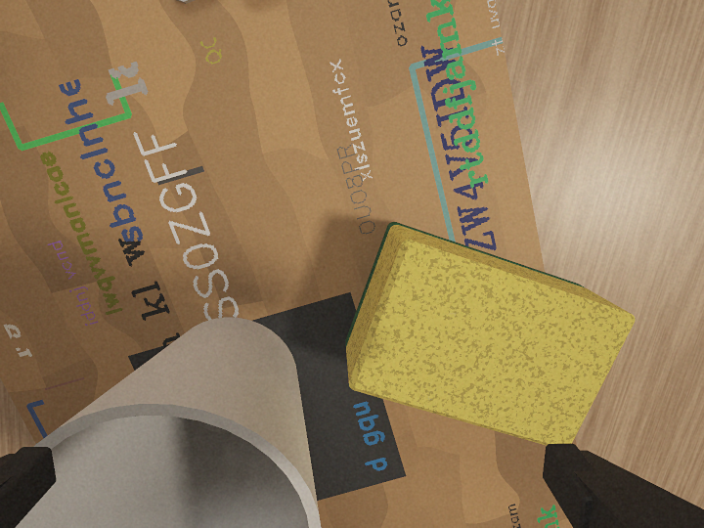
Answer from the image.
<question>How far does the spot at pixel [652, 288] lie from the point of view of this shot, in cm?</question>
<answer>It's about 19.6 centimetres away.</answer>
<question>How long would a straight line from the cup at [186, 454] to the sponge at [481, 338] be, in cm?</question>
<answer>I'd say 12.2 centimetres.</answer>
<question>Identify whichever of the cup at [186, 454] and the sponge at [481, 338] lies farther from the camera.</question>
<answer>The cup, by depth.</answer>
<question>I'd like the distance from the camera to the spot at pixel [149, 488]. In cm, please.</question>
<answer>Its depth is about 16.2 centimetres.</answer>
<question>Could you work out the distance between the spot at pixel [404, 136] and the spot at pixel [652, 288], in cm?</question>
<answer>About 12.4 centimetres.</answer>
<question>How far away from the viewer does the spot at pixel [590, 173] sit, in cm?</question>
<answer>It's roughly 18.3 centimetres from the lens.</answer>
